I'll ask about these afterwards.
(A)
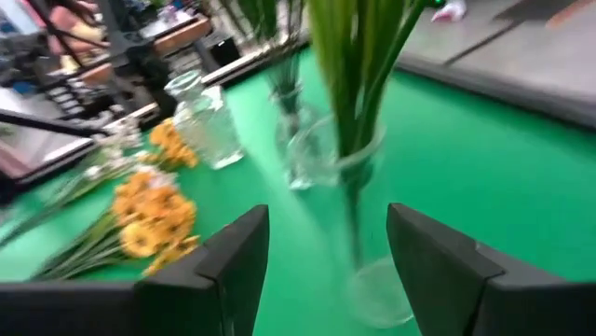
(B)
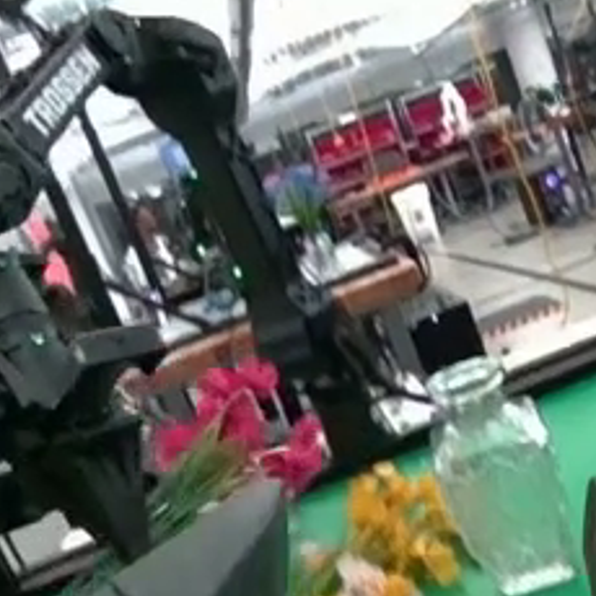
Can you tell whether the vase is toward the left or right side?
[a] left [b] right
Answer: b
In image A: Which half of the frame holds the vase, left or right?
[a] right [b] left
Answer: b
